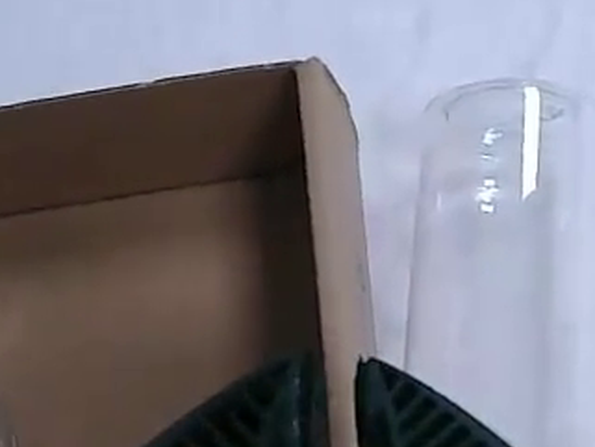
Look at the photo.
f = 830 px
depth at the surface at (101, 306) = 8.9 inches.
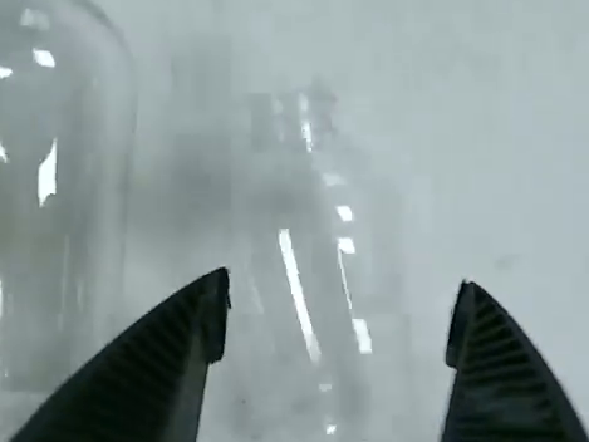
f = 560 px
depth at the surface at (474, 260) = 7.8 inches.
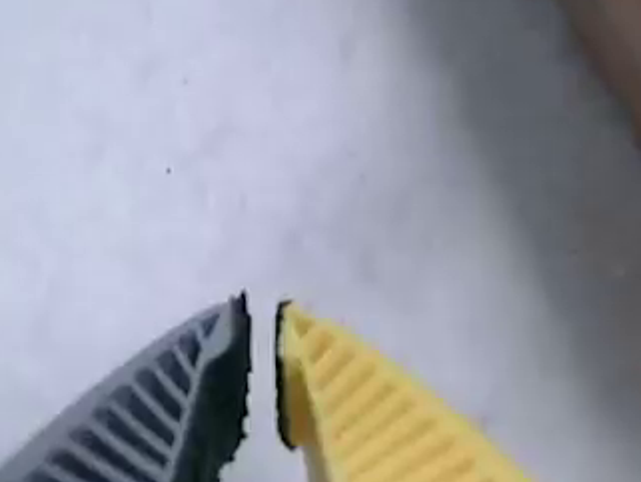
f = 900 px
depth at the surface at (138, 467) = 3.9 inches.
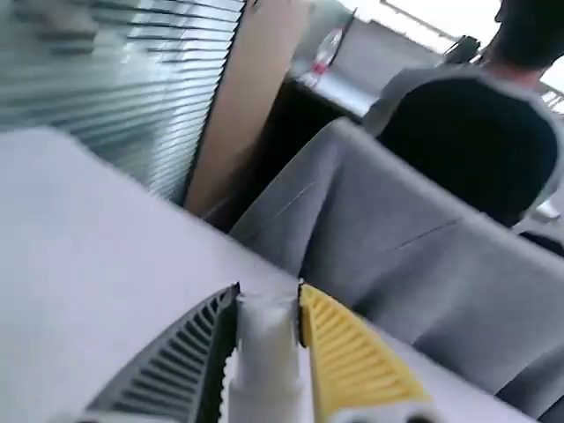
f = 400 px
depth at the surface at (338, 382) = 3.3 inches.
